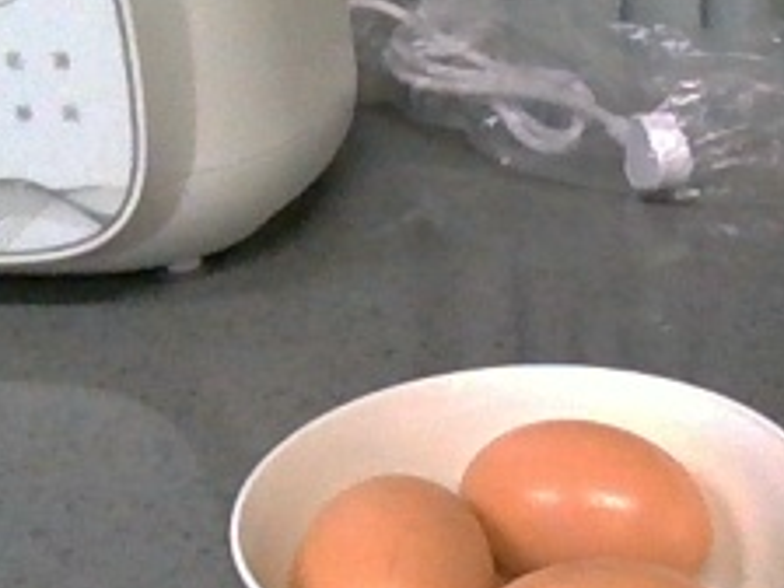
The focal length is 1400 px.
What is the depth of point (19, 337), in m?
0.466
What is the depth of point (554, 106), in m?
0.633
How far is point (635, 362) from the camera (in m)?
0.447
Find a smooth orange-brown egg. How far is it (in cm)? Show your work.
Pixel: (561, 491)
Edge pixels: (467, 497), (705, 497)
Span in pixels = 705 - 467 = 238 px
Real span ~ 5.2 cm
Depth = focal length * real span / span in pixels = 1400 * 5.2 / 238 = 30.6 cm
